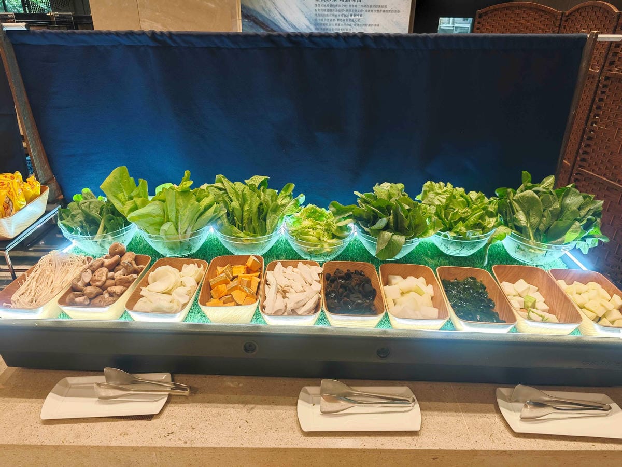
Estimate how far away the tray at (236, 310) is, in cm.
113.1
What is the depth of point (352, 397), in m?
0.949
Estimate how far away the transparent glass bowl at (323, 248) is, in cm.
136.1
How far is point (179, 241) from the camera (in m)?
1.323
